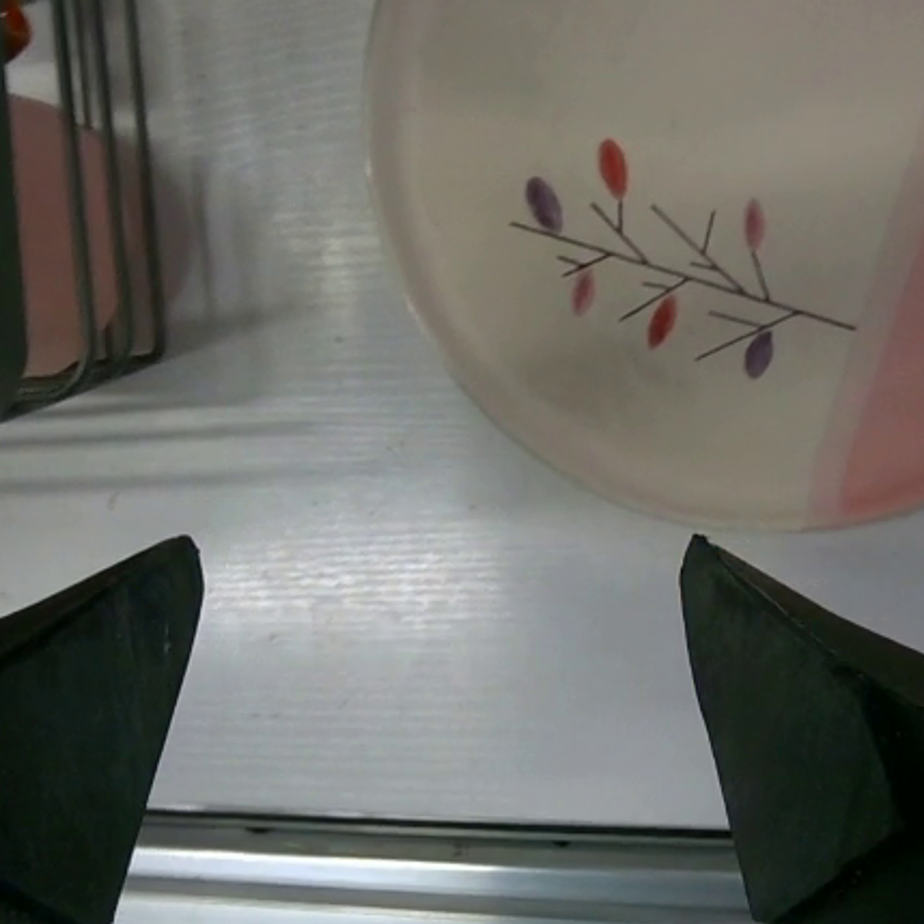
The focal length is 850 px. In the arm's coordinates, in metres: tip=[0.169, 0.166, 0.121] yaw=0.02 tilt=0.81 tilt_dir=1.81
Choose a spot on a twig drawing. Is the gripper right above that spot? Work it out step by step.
Twig drawing: at (582, 255)
Going straight down, the gripper lands at: (541, 485)
Gap right in the image ≈ 0.012 m
Gap up in the image ≈ 0.070 m
Image right, in the arm's axes = (cos(yaw), sin(yaw)) = (cos(0.02), sin(0.02)) = (1.000, 0.020)
Image up, in the arm's axes = (-sin(yaw), cos(yaw)) = (-0.020, 1.000)
Move = gap right × image right + gap up × image up = 0.012 × (1.000, 0.020) + 0.070 × (-0.020, 1.000) = (0.011, 0.070) m
Goal = tip + move = (0.169, 0.166) + (0.011, 0.070) = (0.180, 0.236) m
Length of the move = √(0.011² + 0.070²) = 0.071 m
Lined up (within 0.02 m)? 0.071 ≥ 0.02, so no
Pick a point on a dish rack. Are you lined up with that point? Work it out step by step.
Dish rack: at (3, 395)
Going straight down, the gripper lands at: (541, 485)
Gap right in the image ≈ -0.096 m
Gap up in the image ≈ 0.030 m
Image right, in the arm's axes = (cos(yaw), sin(yaw)) = (cos(0.02), sin(0.02)) = (1.000, 0.020)
Image up, in the arm's axes = (-sin(yaw), cos(yaw)) = (-0.020, 1.000)
Move = gap right × image right + gap up × image up = -0.096 × (1.000, 0.020) + 0.030 × (-0.020, 1.000) = (-0.097, 0.028) m
Goal = tip + move = (0.169, 0.166) + (-0.097, 0.028) = (0.072, 0.194) m
Length of the move = √((-0.097)² + 0.028²) = 0.101 m
Lined up (within 0.02 m)? 0.101 ≥ 0.02, so no
